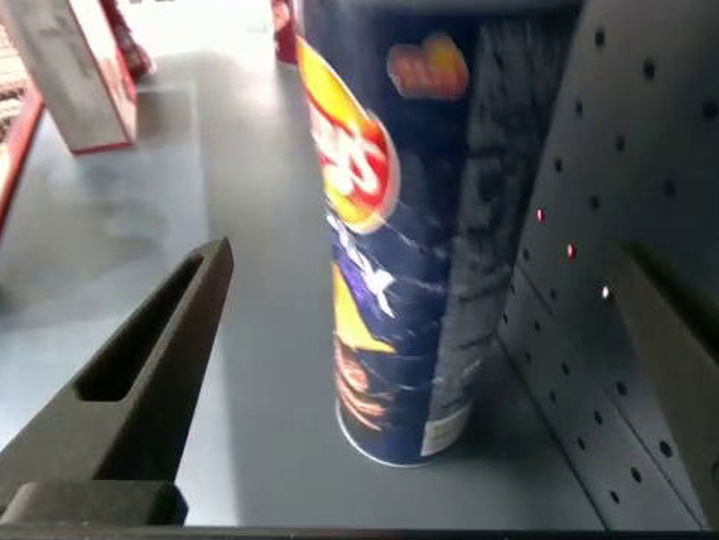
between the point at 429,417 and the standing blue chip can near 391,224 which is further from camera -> I think the point at 429,417.
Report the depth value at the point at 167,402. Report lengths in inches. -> Approximately 3.4 inches.
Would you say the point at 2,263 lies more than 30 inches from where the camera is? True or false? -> False.
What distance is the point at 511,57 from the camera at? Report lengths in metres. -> It's about 0.107 metres away.
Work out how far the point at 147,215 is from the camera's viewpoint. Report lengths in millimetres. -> That's 356 millimetres.
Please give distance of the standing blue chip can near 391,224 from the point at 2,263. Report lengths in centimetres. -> Roughly 31.2 centimetres in a straight line.
